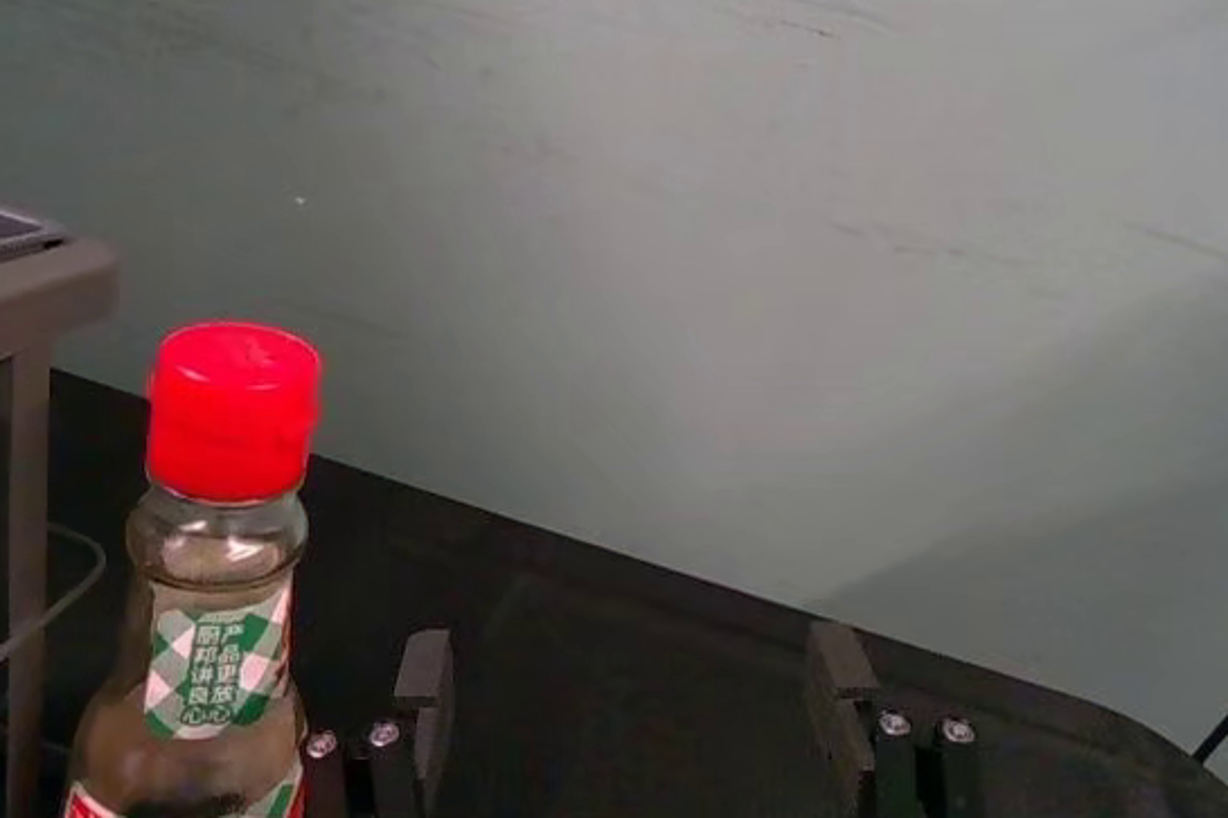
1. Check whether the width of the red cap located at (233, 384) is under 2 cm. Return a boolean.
False
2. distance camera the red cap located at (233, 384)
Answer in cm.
16.4
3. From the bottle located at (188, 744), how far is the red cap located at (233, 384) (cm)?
8.0
